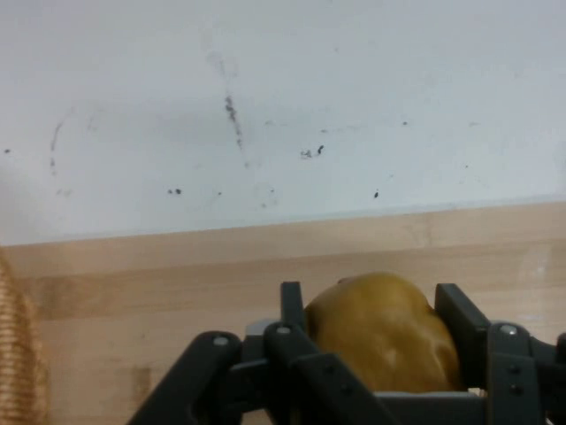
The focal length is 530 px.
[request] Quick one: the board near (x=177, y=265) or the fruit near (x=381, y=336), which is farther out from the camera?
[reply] Depth comparison of the fruit near (x=381, y=336) and the board near (x=177, y=265): the farther is the board.
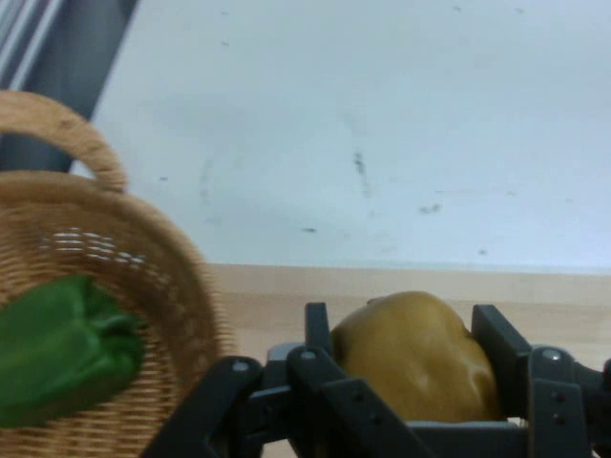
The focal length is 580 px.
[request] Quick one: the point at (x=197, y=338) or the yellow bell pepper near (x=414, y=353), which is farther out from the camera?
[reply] Depth comparison of the yellow bell pepper near (x=414, y=353) and the point at (x=197, y=338): the farther is the point at (x=197, y=338).
